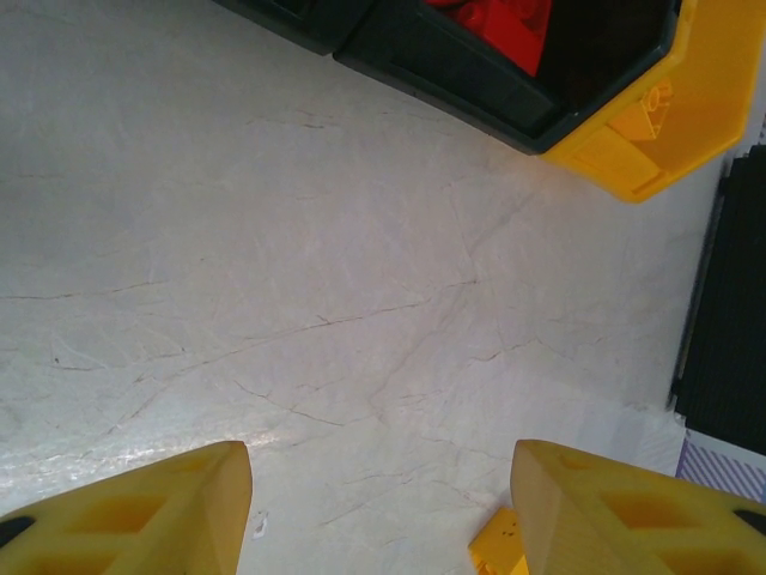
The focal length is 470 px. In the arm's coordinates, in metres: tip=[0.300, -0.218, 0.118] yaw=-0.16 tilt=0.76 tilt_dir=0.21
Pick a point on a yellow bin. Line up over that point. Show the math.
Yellow bin: at (685, 110)
Going straight down, the gripper lands at: (191, 347)
Offset right in the picture ≈ 0.281 m
Offset up in the picture ≈ 0.100 m
Picture right, in the arm's axes = (cos(yaw), sin(yaw)) = (cos(-0.16), sin(-0.16)) = (0.987, -0.159)
Picture up, in the arm's axes = (-sin(yaw), cos(yaw)) = (0.159, 0.987)
Move = offset right * picture right + offset up * picture up = 0.281 * (0.987, -0.159) + 0.100 * (0.159, 0.987) = (0.293, 0.054) m
Goal = tip + move = (0.300, -0.218) + (0.293, 0.054) = (0.593, -0.164) m
Length of the move = sqrt(0.293^2 + 0.054^2) = 0.298 m
Already lined up (within 0.02 m)? 0.298 >= 0.02, so no
